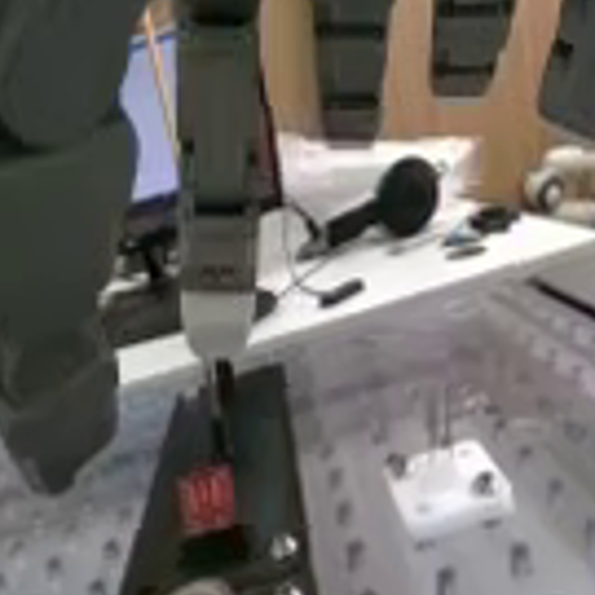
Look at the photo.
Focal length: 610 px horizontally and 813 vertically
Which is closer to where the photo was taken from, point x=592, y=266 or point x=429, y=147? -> point x=592, y=266
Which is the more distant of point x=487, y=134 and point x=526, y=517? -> point x=487, y=134
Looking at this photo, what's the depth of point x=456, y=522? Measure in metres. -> 0.203 m
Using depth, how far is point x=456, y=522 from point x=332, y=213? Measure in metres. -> 0.933 m
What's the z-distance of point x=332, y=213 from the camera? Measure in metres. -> 1.119 m
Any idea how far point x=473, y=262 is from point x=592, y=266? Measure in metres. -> 0.356 m
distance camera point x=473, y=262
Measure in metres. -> 0.775 m
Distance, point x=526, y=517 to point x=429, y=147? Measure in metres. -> 1.016 m
